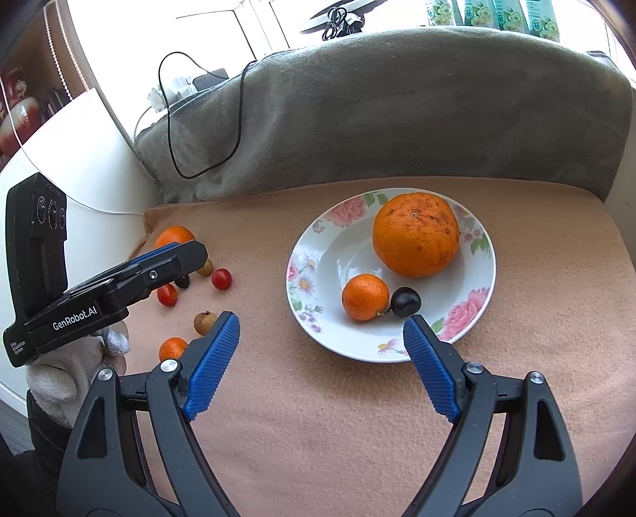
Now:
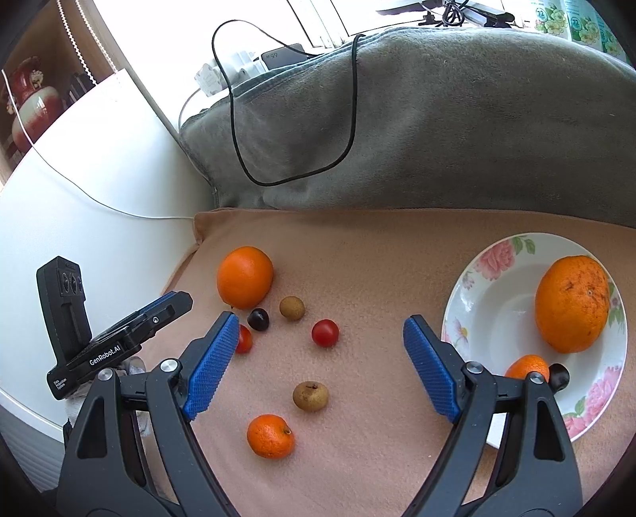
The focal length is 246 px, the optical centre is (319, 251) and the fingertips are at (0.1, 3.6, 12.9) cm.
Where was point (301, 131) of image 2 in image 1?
[212, 137]
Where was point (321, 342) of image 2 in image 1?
[218, 285]
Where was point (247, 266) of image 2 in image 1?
[174, 238]
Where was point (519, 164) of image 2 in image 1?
[366, 136]
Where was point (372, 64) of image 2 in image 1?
[252, 83]
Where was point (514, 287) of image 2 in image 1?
[366, 232]
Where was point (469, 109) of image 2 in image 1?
[311, 102]
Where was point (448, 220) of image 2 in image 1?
[322, 192]
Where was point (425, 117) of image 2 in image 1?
[283, 115]
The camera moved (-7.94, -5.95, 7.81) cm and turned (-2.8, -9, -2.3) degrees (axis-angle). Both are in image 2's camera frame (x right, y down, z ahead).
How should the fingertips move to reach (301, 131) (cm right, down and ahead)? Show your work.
Match in image 1: (212, 137)
Lens distortion: too large to triangulate
Estimated depth ~ 23.4 cm
Right of the camera ~ -1.9 cm
Down from the camera ~ -12.5 cm
Offset = (right, down, depth) - fingertips = (-1.9, -12.5, 23.4) - (0.1, 3.6, 12.9) = (-2.0, -16.1, 10.5) cm
Between the fingers? no
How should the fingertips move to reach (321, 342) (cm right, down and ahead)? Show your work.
Match in image 1: (218, 285)
Lens distortion: small
With the camera's turn undone = (218, 285) rotated by (2.8, 9, 2.3) degrees = (260, 268)
Parallax in y = 268 - 342 = -74 px
Pixels from centre = 268 - 251 = 17 px
Depth = (focal length * move down - pixels from centre * move ahead) / parallax = (246 * (-5.95) - 17 * 7.81) / (-74) = (-1463.7 - 132.77) / (-74) = -1596.47 / (-74) = 21.6 cm
Right of the camera ~ 0.2 cm
Down from the camera ~ 8.3 cm
Offset = (right, down, depth) - fingertips = (0.2, 8.3, 21.6) - (0.1, 3.6, 12.9) = (0.1, 4.7, 8.7) cm
Between the fingers? no
